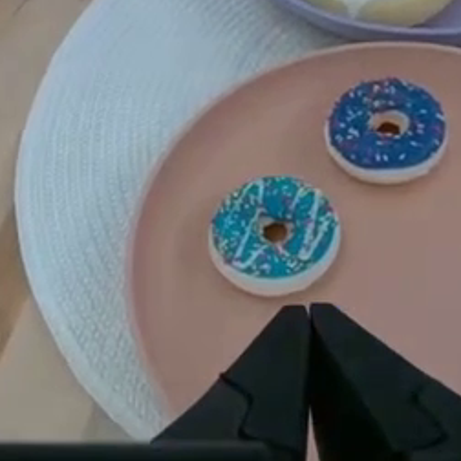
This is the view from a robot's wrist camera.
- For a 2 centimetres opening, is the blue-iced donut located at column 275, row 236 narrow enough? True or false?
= False.
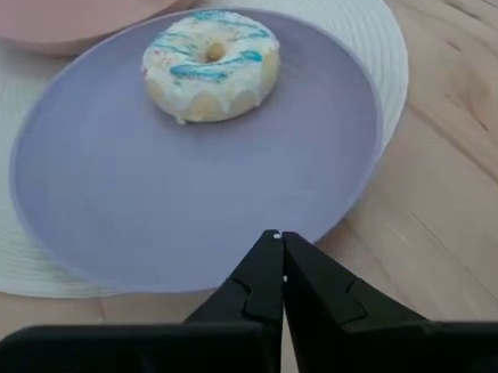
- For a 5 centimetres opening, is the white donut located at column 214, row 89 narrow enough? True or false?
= False.
